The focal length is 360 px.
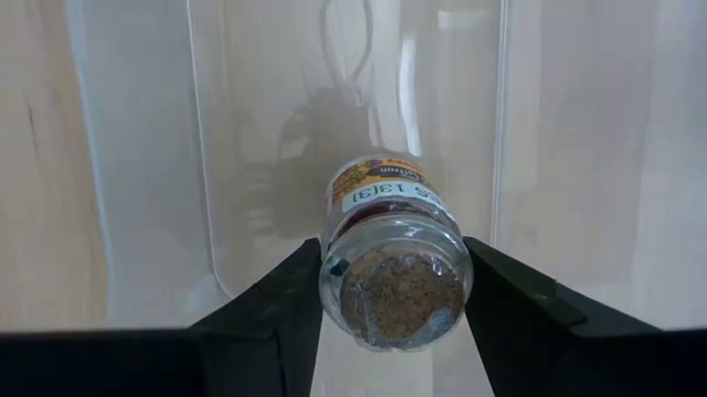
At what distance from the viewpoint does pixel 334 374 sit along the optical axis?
0.532ft

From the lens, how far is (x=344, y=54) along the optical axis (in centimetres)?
13.7

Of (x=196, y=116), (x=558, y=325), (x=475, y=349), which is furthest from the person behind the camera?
(x=475, y=349)

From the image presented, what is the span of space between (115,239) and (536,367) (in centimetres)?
15.2

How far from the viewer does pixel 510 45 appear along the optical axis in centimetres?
14.1

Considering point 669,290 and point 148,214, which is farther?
point 669,290

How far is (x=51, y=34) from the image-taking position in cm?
13.0

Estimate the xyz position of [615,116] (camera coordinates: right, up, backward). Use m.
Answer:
(0.109, 0.034, -0.149)

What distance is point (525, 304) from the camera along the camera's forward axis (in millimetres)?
70

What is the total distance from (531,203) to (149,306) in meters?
0.167

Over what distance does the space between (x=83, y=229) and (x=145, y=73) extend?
0.067 m

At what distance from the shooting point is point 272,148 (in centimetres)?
14.2

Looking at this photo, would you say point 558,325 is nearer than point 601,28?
Yes

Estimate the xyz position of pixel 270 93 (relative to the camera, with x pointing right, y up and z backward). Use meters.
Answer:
(-0.032, 0.040, -0.138)

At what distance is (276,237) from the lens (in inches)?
5.86

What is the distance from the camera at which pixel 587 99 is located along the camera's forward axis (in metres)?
0.147

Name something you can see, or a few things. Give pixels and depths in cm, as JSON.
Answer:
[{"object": "spice jar", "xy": [392, 259], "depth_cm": 7.8}]

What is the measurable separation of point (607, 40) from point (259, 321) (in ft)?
0.544
